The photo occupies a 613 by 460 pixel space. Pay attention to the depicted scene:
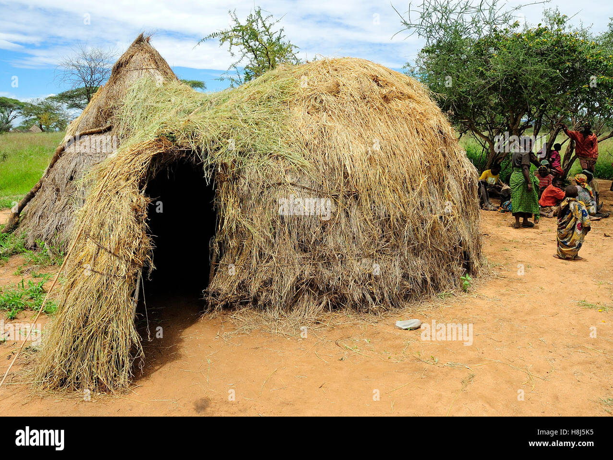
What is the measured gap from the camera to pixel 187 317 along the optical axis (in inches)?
217

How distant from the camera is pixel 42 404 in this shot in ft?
11.9

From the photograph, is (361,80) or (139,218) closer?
(139,218)

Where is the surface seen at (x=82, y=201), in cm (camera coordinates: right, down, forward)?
(-390, -49, 717)

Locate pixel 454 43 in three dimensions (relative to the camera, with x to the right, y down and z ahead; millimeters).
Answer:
(4215, -5311, 11778)

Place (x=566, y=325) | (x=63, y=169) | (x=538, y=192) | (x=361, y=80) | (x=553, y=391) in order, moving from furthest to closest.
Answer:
(x=538, y=192), (x=63, y=169), (x=361, y=80), (x=566, y=325), (x=553, y=391)

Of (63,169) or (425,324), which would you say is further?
(63,169)

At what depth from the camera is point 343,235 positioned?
524 cm

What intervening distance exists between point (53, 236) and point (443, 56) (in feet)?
35.4

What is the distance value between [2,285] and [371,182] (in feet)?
18.8

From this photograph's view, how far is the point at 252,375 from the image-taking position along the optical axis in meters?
4.17

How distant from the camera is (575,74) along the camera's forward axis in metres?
10.7

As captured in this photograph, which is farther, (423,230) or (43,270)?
(43,270)

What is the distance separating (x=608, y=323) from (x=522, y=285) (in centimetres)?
136

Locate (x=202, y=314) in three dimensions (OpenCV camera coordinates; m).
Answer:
(-1.40, 1.13, 5.56)

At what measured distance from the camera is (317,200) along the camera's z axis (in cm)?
527

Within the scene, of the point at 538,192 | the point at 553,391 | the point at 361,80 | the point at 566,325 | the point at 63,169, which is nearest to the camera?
the point at 553,391

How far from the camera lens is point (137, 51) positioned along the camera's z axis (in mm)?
7845

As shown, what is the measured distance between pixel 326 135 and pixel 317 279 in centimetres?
192

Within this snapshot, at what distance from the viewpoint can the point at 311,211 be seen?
17.1 feet

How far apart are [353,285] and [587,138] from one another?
9279 millimetres

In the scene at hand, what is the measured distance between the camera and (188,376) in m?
4.14
